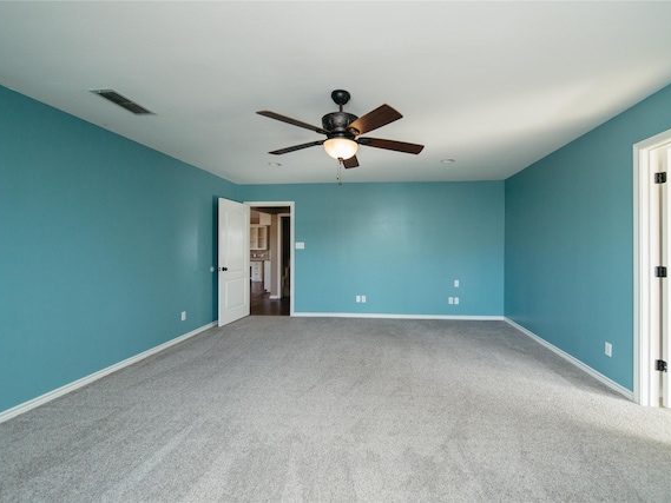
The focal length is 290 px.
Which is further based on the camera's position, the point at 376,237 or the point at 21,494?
the point at 376,237

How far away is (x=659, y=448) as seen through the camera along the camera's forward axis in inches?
75.4

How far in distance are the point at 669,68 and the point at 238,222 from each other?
4977 mm

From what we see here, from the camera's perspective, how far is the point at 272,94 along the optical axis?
7.25 feet

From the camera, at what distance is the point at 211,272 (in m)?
4.64

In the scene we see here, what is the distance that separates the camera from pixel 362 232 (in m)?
5.37

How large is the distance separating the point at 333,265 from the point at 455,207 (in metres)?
2.42

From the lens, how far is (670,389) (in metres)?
2.39

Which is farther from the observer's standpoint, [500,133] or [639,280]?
[500,133]

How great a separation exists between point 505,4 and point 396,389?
2.73 m

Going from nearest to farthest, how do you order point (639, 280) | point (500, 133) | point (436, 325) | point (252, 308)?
point (639, 280)
point (500, 133)
point (436, 325)
point (252, 308)

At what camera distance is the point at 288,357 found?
338 centimetres

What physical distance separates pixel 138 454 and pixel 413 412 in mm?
1872

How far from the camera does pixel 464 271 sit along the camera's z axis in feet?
17.2

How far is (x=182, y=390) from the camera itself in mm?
2543

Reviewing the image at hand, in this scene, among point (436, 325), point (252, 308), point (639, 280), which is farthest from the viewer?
point (252, 308)

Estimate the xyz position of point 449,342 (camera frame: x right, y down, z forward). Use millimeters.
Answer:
(1545, 1236, 4025)

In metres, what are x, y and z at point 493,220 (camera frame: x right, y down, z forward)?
(2.76, -0.54, 5.23)

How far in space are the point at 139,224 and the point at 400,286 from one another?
4.09 metres

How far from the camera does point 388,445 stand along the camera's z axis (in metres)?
1.87

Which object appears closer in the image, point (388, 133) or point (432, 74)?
point (432, 74)

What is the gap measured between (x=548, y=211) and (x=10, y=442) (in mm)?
5498

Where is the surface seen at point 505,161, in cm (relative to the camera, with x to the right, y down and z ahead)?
(232, -123, 409)
